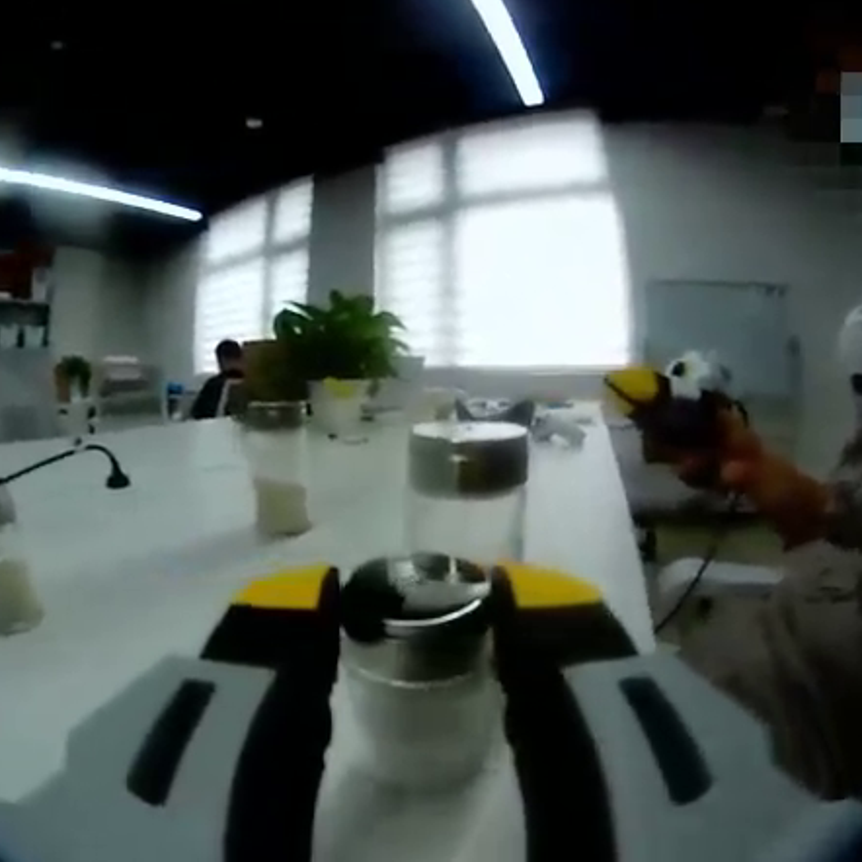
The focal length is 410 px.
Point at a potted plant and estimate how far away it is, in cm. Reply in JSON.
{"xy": [340, 346], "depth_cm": 103.5}
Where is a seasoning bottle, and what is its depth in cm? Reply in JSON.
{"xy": [275, 437], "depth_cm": 34.7}
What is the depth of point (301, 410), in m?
0.364
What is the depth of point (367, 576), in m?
0.108
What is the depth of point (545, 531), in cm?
35.3
